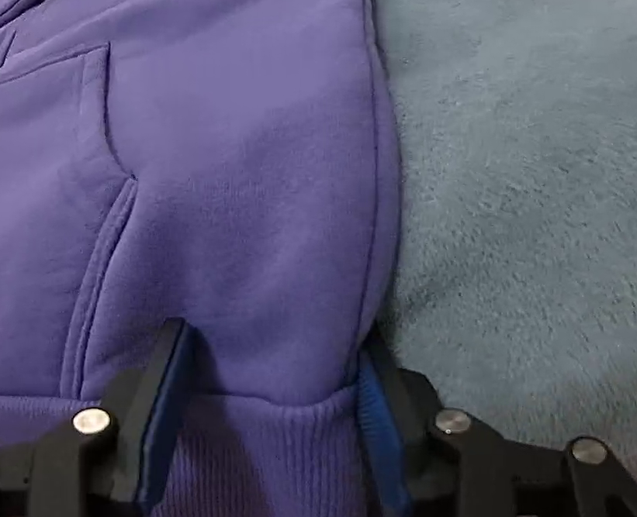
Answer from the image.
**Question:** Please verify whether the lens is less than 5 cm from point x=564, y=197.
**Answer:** No

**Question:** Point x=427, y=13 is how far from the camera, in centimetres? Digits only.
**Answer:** 17

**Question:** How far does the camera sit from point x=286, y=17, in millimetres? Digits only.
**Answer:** 174

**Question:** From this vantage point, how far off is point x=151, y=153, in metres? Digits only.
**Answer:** 0.15

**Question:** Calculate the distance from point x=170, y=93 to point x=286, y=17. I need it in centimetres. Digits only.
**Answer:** 6

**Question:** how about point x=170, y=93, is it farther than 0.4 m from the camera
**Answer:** No

